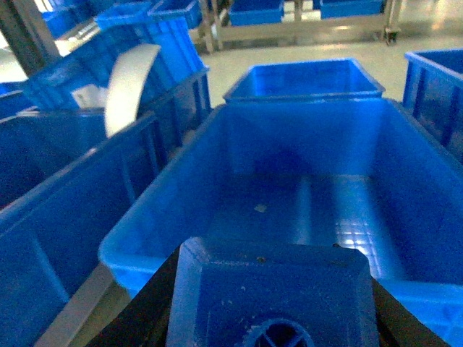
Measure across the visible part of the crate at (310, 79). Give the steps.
Actual size ≈ 32.6 cm
Edge pixels: (235, 83), (372, 77)
Size in the image = sqrt((372 - 235)^2 + (83 - 77)^2) = 137 px
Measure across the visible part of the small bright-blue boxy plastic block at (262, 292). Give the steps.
Actual size ≈ 4.5 cm
Edge pixels: (173, 292), (372, 292)
Size in the image = 372 - 173 = 199 px
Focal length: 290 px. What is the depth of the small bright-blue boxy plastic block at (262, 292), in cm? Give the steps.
Distance = focal length * actual size / size in the image = 290 * 4.5 / 199 = 6.6 cm
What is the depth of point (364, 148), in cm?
56.2
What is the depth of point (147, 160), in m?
0.580
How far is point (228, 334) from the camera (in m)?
0.058
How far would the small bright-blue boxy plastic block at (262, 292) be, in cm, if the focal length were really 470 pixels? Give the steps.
Distance = focal length * actual size / size in the image = 470 * 4.5 / 199 = 10.6 cm
